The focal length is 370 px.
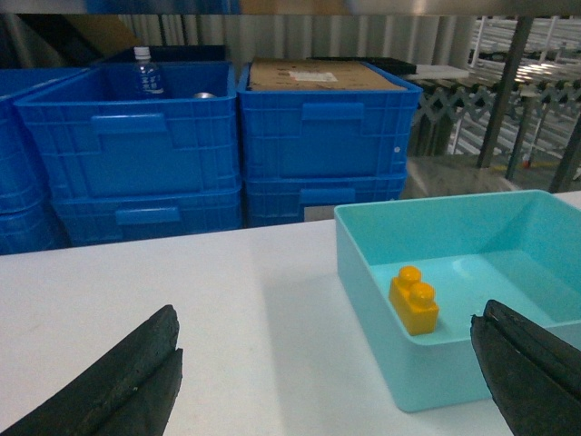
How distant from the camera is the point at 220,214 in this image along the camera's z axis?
0.673m

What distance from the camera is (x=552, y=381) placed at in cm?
7.4

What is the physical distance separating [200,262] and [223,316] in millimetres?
129

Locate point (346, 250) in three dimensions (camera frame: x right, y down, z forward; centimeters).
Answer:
(5.7, 2.7, 45.2)

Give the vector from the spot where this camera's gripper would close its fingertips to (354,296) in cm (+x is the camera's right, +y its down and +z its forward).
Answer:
(5.7, 6.0, 34.5)

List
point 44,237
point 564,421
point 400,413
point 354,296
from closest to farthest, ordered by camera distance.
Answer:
point 564,421, point 400,413, point 354,296, point 44,237

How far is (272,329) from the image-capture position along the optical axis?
437mm

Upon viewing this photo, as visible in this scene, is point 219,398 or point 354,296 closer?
point 219,398

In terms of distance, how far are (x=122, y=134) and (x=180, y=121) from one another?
93mm

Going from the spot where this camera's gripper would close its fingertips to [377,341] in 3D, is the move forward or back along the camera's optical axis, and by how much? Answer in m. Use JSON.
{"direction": "forward", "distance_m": 0.275}

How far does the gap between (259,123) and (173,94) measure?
0.421m

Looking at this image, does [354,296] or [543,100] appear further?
[543,100]

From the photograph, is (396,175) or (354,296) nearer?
(354,296)

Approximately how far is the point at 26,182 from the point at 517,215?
0.757 m

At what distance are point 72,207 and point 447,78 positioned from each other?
1.763 m

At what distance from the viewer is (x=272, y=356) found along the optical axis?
0.403 meters

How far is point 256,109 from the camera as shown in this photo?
624 mm

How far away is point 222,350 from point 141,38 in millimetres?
1885

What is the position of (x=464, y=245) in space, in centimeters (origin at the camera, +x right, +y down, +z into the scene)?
(25.0, 2.7, 56.1)

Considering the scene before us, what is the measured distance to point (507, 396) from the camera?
8.9 cm

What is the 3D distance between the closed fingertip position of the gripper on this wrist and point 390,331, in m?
0.246

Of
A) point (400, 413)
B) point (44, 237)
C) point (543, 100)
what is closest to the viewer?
point (400, 413)

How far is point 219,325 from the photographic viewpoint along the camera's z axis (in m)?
0.445

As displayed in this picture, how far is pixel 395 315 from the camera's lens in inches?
12.25

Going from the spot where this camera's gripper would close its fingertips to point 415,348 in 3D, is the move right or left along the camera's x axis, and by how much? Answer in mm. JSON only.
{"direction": "right", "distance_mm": 81}

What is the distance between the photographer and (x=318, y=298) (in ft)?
1.589

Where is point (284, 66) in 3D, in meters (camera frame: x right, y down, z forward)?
(-0.037, -0.387, 0.877)
